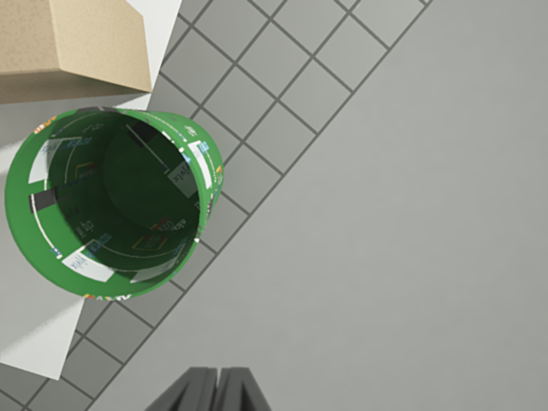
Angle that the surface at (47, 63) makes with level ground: 1°
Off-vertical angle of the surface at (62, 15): 0°
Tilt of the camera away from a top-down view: 11°
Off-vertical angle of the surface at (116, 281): 0°
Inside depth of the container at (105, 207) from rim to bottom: 0.12 m
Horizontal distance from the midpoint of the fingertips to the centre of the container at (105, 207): 0.06 m
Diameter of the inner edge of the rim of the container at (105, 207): 0.08 m
